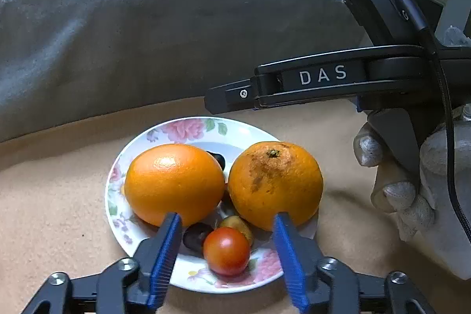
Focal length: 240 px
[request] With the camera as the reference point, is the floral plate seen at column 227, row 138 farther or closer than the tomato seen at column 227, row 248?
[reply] farther
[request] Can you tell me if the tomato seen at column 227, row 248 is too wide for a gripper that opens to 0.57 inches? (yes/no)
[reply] Yes.
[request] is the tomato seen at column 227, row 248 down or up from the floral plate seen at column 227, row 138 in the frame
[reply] down
